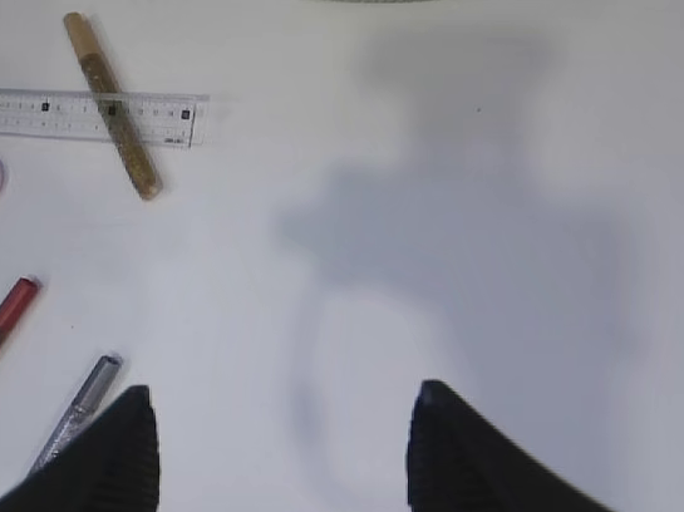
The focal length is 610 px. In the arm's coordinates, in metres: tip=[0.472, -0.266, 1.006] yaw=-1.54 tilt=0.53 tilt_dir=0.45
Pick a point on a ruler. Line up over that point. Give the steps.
Ruler: pixel (170, 119)
Spot straight below the gripper: (365, 338)
Gap right in the image ≈ -0.113 m
Gap up in the image ≈ 0.129 m
Image right, in the arm's axes = (cos(yaw), sin(yaw)) = (cos(-1.54), sin(-1.54)) = (0.031, -1.000)
Image up, in the arm's axes = (-sin(yaw), cos(yaw)) = (1.000, 0.031)
Move = gap right × image right + gap up × image up = -0.113 × (0.031, -1.000) + 0.129 × (1.000, 0.031) = (0.125, 0.117) m
New position = tip + move = (0.472, -0.266) + (0.125, 0.117) = (0.597, -0.149) m
Distance to move = √(0.125² + 0.117²) = 0.171 m
Lined up already (within 0.02 m)? 0.171 ≥ 0.02, so no
